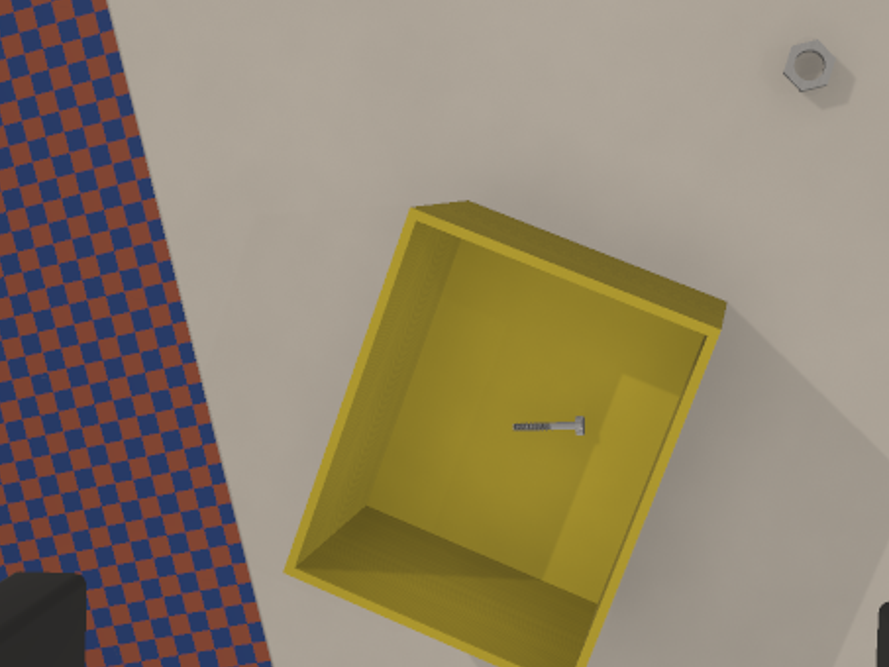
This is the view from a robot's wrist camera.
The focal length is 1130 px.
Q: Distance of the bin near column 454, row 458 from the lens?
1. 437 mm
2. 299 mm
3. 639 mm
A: 1
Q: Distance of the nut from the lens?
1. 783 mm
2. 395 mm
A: 2
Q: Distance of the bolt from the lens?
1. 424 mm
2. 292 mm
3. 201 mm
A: 1
